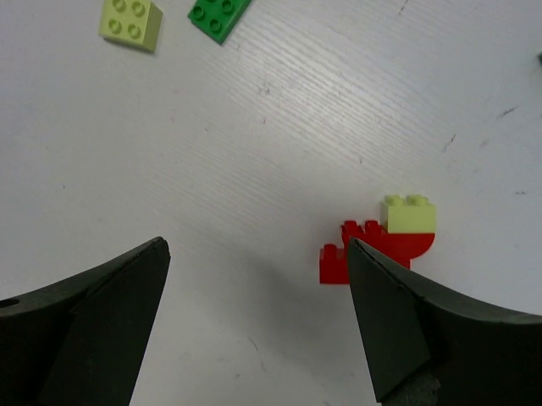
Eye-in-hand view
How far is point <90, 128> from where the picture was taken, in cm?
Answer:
28.8 cm.
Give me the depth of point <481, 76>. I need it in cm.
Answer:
23.6 cm.
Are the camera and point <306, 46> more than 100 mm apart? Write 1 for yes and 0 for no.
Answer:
1
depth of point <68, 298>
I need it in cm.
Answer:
7.9 cm.
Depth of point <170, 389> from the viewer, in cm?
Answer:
31.6 cm.
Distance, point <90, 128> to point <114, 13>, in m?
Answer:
0.096 m.
